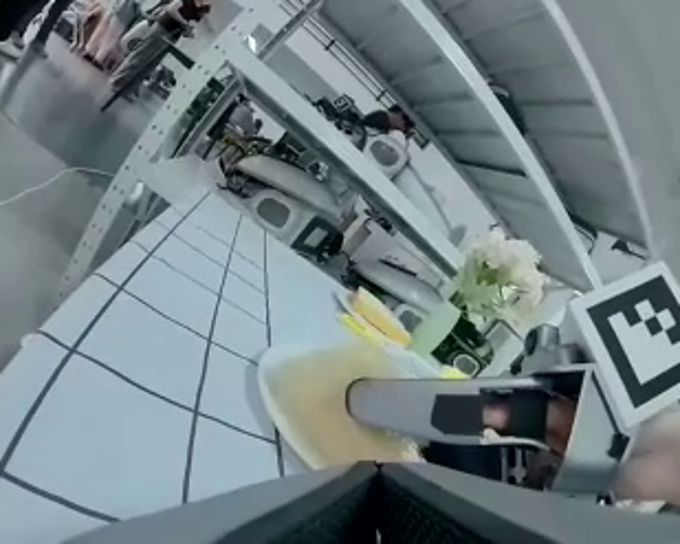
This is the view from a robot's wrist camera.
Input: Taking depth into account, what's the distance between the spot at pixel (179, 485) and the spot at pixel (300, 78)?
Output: That's roughly 639.8 centimetres.
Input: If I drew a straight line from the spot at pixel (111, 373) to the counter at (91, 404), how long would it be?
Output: They're about 2.2 centimetres apart.
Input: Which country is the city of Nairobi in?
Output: Nairobi is in Kenya.
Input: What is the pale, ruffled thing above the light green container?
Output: It looks like a bunch of pale flowers.
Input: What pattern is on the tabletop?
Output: A grid of dark lines.
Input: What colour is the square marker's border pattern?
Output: The square marker is black and white.
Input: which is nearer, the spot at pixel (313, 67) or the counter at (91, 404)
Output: The counter at (91, 404), it seems.
